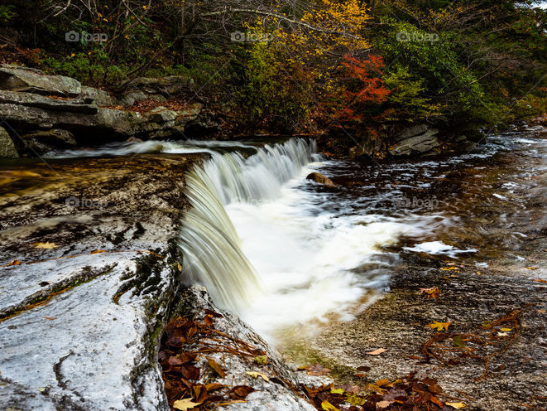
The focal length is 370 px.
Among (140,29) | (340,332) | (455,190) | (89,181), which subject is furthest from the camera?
(140,29)

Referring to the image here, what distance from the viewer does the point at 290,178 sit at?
11.0m

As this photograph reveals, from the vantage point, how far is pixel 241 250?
17.3ft

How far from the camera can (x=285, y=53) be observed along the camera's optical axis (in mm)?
12566

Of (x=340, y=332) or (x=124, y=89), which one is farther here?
(x=124, y=89)

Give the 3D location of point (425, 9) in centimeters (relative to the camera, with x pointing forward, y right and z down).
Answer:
(1856, 697, -907)

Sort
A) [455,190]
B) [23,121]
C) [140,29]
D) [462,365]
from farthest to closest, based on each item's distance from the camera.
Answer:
[140,29] > [455,190] > [23,121] > [462,365]

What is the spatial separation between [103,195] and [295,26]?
27.9 feet

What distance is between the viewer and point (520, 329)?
3.30m

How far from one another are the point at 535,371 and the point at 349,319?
1505mm

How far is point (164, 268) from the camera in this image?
2649 millimetres

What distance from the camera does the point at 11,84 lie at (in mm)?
7851

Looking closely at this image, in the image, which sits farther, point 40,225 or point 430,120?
point 430,120

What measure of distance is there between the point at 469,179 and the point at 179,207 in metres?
8.93

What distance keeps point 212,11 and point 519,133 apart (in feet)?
64.9

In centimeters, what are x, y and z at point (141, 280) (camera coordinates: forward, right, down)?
(238, -88, 50)

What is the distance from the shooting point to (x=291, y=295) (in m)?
4.54

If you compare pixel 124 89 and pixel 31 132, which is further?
pixel 124 89

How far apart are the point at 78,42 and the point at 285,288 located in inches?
461

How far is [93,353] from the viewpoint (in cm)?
158

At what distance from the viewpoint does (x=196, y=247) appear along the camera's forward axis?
12.0ft

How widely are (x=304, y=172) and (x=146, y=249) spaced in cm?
941

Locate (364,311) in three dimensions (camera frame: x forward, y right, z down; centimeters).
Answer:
(398, 94, 111)
